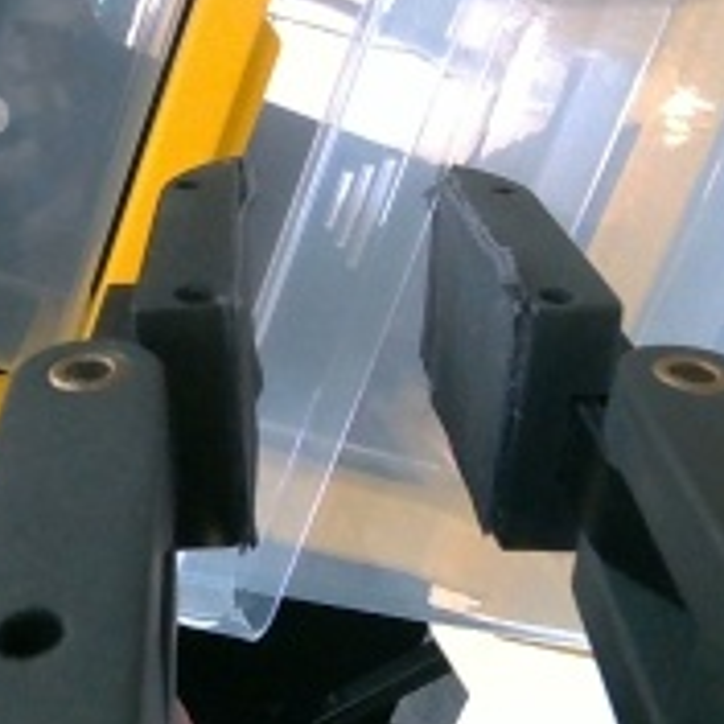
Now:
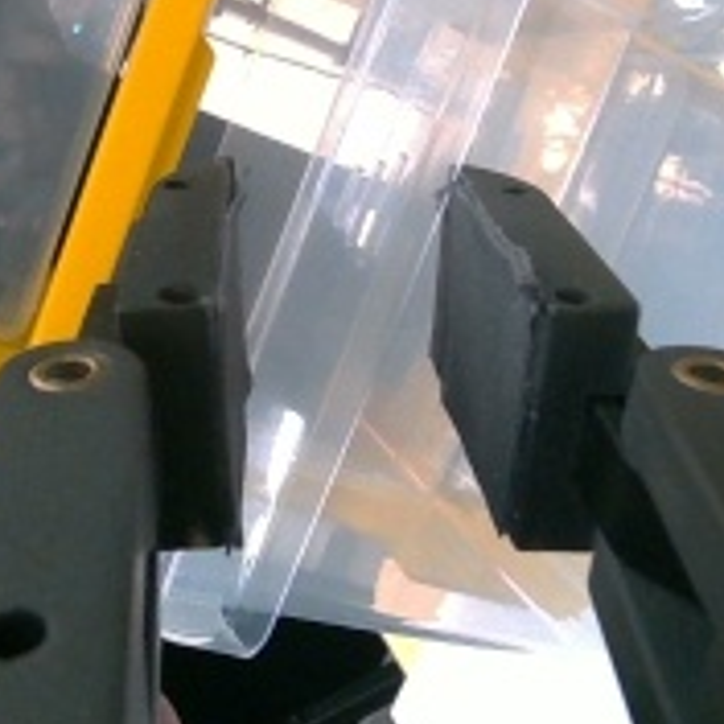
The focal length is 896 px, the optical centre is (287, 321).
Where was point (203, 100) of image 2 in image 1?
[269, 86]
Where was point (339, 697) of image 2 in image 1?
[377, 676]
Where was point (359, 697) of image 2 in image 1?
[399, 676]
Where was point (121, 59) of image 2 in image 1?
[171, 45]
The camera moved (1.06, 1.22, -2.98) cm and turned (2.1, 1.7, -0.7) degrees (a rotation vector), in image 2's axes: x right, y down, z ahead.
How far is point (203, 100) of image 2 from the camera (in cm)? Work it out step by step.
Match in image 1: (269, 86)
Lens distortion: small
With the camera's turn undone = (269, 86) rotated by (-2.1, -1.7, 0.7) degrees = (245, 120)
Shift in x = 245 - 203 = 42 px
Pixels from centre = 245 - 287 = -42 px
Depth = (focal length * move right - pixels from centre * move ahead) / shift = (896 * 1.06 - (-42) * (-2.98)) / 42 = (949.76 - 125.16) / 42 = 824.6 / 42 = 19.6 cm
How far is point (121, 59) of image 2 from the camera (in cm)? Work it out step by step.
Match in image 1: (171, 45)
Lens distortion: small
With the camera's turn undone = (171, 45) rotated by (-2.1, -1.7, 0.7) degrees = (148, 78)
Shift in x = 148 - 121 = 27 px
Pixels from centre = 148 - 287 = -139 px
Depth = (focal length * move right - pixels from centre * move ahead) / shift = (896 * 1.06 - (-139) * (-2.98)) / 27 = (949.76 - 414.22) / 27 = 535.54 / 27 = 19.8 cm
